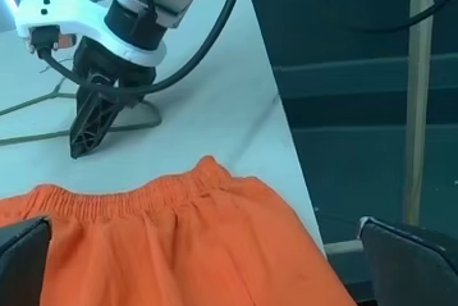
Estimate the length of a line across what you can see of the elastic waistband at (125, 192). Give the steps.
Actual size ≈ 15.1 cm
Edge pixels: (28, 210), (230, 174)
Size in the image = √((230 - 28)² + (210 - 174)²) = 205 px
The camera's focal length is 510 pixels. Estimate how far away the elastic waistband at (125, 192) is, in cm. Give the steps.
Depth = focal length × actual size / size in the image = 510 × 15.1 / 205 = 37.6 cm
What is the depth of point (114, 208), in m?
0.364
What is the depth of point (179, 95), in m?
0.461
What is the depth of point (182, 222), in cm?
33.6
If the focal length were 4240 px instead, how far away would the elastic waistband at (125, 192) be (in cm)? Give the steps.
Depth = focal length × actual size / size in the image = 4240 × 15.1 / 205 = 312.3 cm
